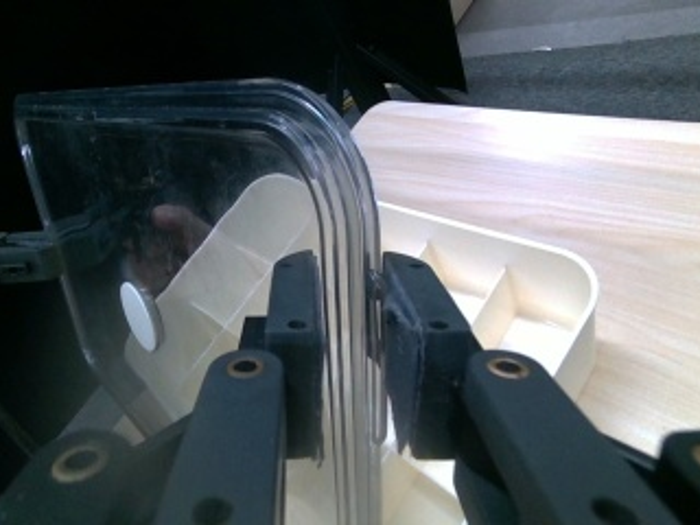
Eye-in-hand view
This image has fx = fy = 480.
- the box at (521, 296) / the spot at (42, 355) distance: 46 inches.
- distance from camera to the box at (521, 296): 12 inches.
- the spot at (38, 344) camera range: 42 inches.
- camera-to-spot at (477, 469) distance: 3 inches.
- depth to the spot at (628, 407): 11 inches.
